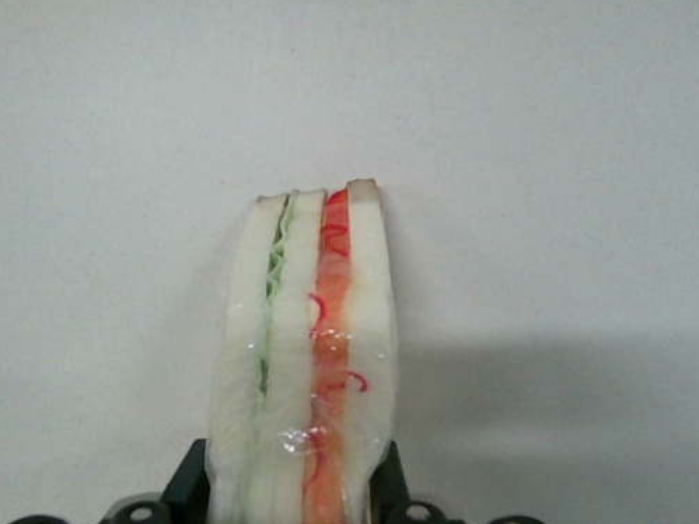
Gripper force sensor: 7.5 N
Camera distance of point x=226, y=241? 20.8cm
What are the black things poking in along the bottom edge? They look like the fingers of the gripper.
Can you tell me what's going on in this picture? A sandwich in clear plastic wrap sits at the black gripper fingers at the bottom of the view. Its layers of white bread show a thin green filling and a thicker orange-red one. Behind it is a plain, pale surface with a soft shadow on the right.
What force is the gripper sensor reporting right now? The gripper force sensor reads 7.5 N.
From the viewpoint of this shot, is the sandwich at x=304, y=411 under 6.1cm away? No
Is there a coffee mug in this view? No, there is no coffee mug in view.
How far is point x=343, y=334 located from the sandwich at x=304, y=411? 2.2cm
